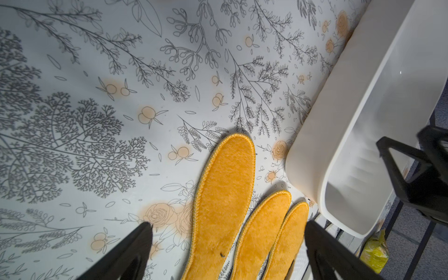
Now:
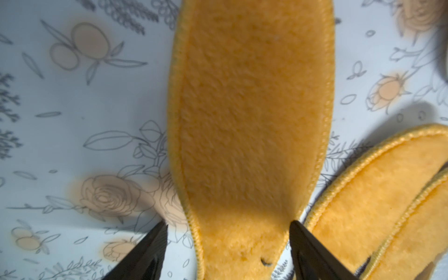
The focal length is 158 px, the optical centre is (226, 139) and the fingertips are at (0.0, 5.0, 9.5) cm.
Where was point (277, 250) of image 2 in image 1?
[228, 247]
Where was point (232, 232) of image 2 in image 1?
[211, 235]
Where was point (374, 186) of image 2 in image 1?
[267, 214]
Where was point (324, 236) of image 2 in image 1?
[248, 240]
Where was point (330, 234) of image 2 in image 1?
[251, 239]
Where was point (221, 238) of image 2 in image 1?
[206, 238]
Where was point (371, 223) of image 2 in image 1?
[267, 233]
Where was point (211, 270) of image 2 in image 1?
[197, 259]
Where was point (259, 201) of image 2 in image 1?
[225, 219]
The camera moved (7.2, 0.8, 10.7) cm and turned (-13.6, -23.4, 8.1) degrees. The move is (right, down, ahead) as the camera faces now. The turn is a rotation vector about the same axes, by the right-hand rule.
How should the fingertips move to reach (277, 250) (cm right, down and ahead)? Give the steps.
In image 1: (228, 247)
Lens distortion: small, but non-square pixels can throw off triangulation
Depth by eye ≈ 10.5 cm
Right of the camera ≈ 3.4 cm
Down from the camera ≈ 7.0 cm
Offset = (right, down, depth) - fingertips = (3.4, 7.0, 10.5) - (0.0, 5.0, 9.5) = (3.4, 2.0, 1.0) cm
Between the fingers? no
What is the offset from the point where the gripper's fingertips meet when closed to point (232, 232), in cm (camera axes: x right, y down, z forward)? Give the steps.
In image 1: (211, 235)
Lens distortion: small
Without the rotation = (211, 235) rotated by (13.6, 23.4, -8.1) degrees = (286, 190)
Disparity in x = 286 - 232 = 54 px
Pixels from centre = 286 - 226 = 60 px
Depth = (focal length * move right - pixels from centre * move ahead) / disparity = (158 * 7.2 - 60 * 10.7) / 54 = (1137.6 - 642) / 54 = 495.6 / 54 = 9.2 cm
Right of the camera ≈ 0.4 cm
Down from the camera ≈ 5.1 cm
Offset = (right, down, depth) - fingertips = (0.4, 5.1, 9.2) - (0.0, 5.0, 9.5) = (0.4, 0.1, -0.3) cm
Between the fingers? yes
